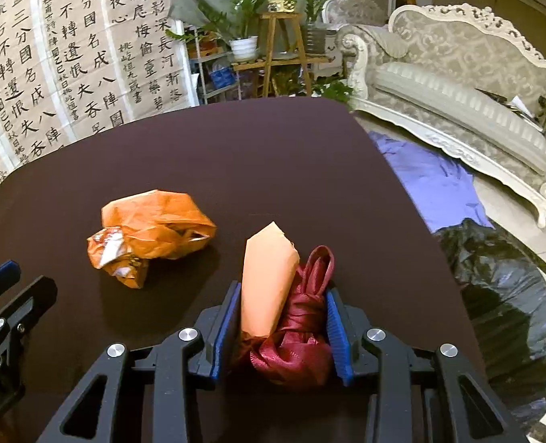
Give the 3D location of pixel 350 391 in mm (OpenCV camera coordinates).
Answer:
(37, 82, 95)

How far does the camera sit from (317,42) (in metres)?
1.121

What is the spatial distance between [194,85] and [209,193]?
117.7 cm

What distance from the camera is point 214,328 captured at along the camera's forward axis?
0.081 meters

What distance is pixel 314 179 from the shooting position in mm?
201

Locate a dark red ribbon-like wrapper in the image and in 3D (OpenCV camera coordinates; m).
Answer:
(303, 329), at (0.012, 0.045, 0.096)

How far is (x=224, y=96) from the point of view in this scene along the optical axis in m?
1.488

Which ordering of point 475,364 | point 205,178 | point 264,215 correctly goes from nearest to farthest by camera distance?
point 475,364, point 264,215, point 205,178

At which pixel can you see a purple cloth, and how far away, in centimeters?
[435, 180], 111.7 centimeters

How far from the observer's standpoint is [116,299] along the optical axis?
0.438 feet

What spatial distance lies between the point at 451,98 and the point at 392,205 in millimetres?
1380

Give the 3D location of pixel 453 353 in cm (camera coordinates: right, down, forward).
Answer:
(5.9, 4.4, 5.7)

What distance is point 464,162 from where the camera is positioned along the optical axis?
1205 mm

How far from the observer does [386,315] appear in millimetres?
121

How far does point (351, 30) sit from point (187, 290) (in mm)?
1749

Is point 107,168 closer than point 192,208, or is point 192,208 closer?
point 192,208

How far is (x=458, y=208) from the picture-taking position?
3.190ft

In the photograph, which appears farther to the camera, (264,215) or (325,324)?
(264,215)

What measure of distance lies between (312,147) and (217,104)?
0.615 feet

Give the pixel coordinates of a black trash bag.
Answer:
(503, 288)
